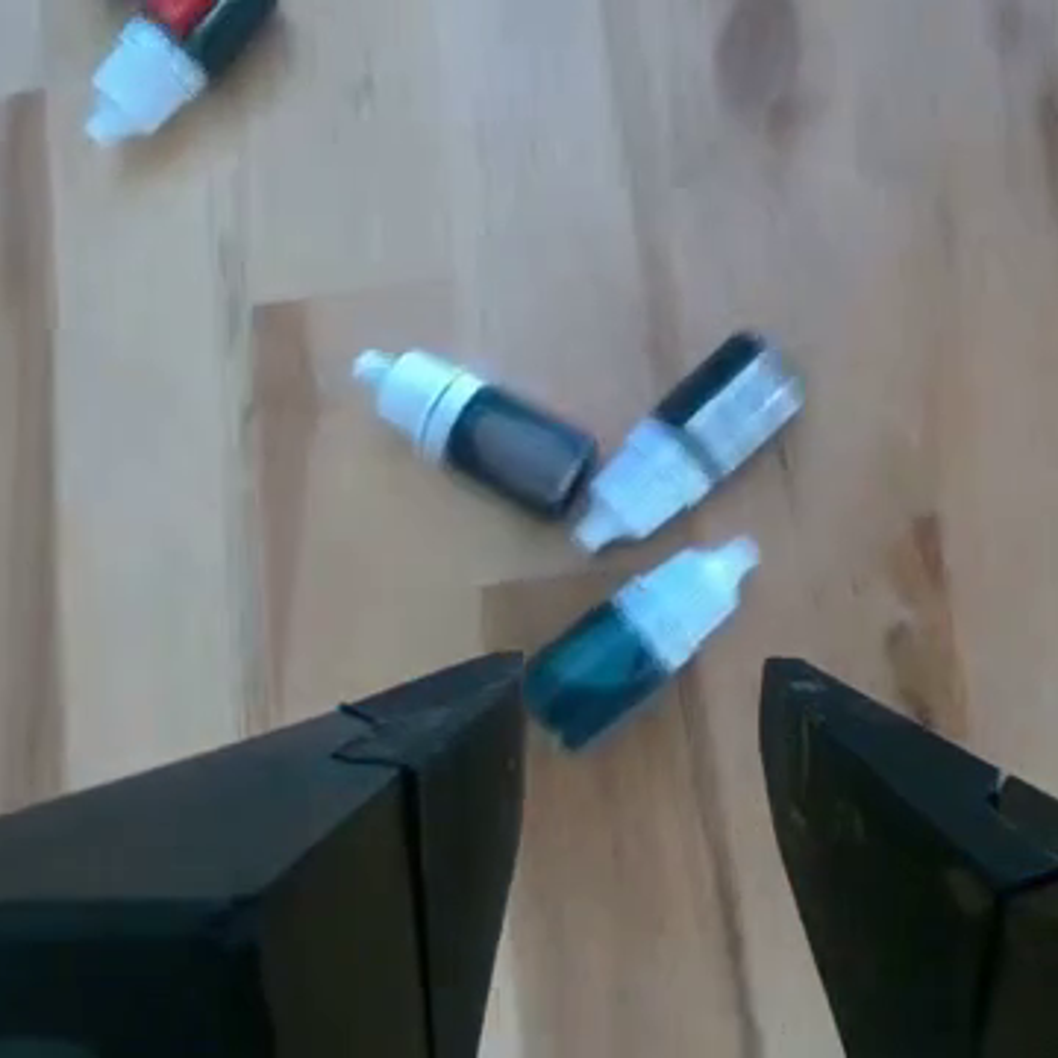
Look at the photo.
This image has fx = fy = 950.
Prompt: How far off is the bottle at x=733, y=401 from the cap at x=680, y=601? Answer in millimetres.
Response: around 37mm

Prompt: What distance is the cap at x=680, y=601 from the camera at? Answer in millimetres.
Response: around 170mm

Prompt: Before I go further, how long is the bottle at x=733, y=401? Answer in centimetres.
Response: around 5cm

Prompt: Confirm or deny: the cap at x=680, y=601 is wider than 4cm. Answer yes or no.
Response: no

